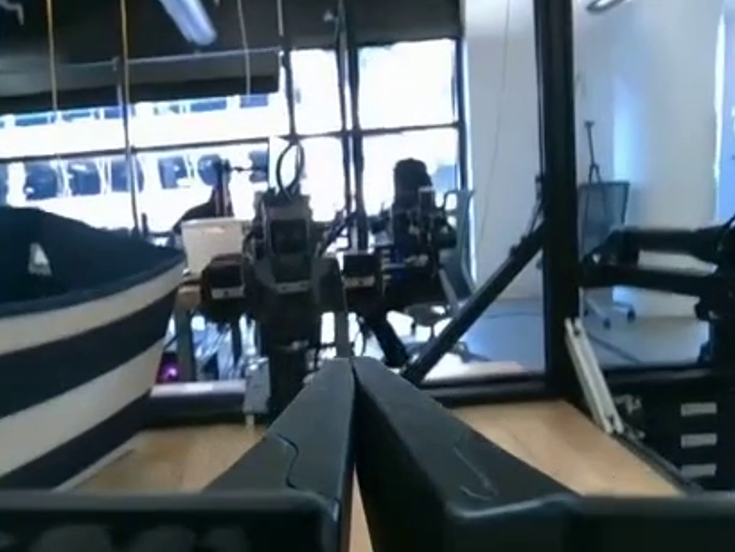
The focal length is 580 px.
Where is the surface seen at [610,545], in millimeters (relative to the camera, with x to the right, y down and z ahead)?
(15, 17, 37)

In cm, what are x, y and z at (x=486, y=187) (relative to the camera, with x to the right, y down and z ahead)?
(88.8, -67.0, 457.3)

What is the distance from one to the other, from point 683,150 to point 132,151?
4.179 meters

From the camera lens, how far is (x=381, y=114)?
196.11 inches

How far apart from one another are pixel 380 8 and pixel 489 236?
2138 millimetres

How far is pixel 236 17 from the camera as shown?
4823 millimetres

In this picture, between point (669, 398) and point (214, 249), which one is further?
point (214, 249)

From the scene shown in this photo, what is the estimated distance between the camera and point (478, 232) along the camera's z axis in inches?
184.84

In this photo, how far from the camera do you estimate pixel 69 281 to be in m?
0.645

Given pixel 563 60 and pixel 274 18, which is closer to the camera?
pixel 563 60

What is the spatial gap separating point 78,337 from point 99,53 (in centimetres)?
508.8

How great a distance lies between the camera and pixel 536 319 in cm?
86.3

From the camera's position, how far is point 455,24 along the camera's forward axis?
5.003m

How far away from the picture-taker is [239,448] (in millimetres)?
681

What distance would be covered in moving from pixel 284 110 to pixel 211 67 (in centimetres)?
72.7

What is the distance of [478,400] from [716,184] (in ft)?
13.583

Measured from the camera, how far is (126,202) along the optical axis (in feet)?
15.557

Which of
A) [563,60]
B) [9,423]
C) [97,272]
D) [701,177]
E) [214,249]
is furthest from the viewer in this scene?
[701,177]

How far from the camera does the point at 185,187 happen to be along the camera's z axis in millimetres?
4813

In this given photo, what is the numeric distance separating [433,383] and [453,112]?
450.3 centimetres

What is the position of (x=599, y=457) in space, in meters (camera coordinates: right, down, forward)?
(0.239, 0.189, 0.631)

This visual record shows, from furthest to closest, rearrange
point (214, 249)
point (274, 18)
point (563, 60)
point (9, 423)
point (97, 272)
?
point (274, 18), point (214, 249), point (563, 60), point (97, 272), point (9, 423)

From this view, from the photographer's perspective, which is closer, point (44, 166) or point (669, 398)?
point (669, 398)
